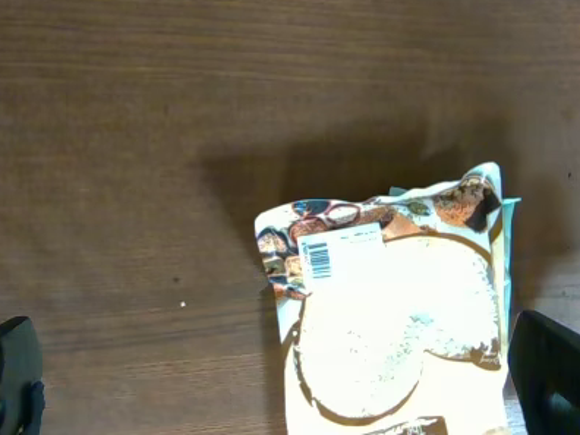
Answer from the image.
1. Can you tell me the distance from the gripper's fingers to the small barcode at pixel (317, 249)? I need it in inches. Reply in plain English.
It measures 7.0 inches.
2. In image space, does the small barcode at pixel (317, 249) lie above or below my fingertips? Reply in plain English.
The small barcode at pixel (317, 249) appears above the fingertips in the photo.
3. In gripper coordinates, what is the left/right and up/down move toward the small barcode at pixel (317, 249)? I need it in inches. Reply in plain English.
Move 0.9 inches right and 3.4 inches down.
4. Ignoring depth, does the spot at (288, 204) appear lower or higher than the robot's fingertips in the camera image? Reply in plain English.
In the camera image, the spot at (288, 204) appears higher than the robot's fingertips.
